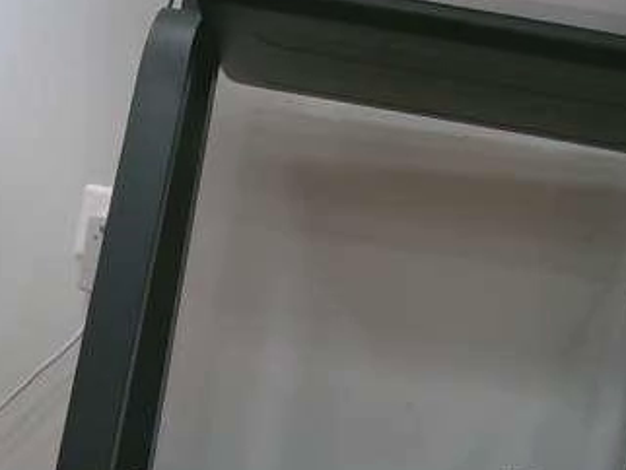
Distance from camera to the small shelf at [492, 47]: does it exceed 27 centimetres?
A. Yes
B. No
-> A.
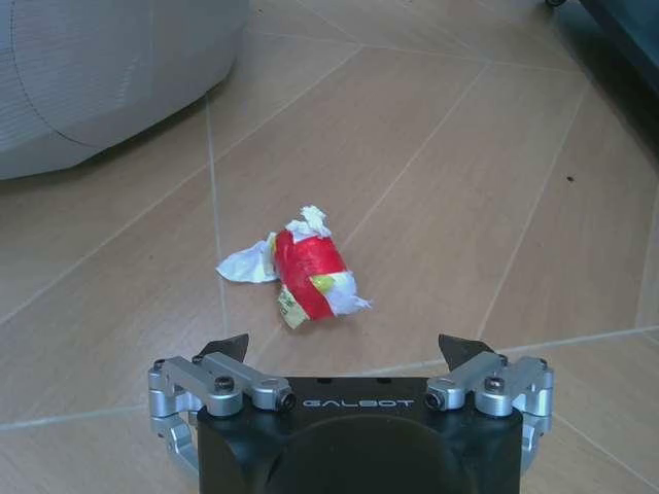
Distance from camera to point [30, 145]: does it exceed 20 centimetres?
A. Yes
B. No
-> A.
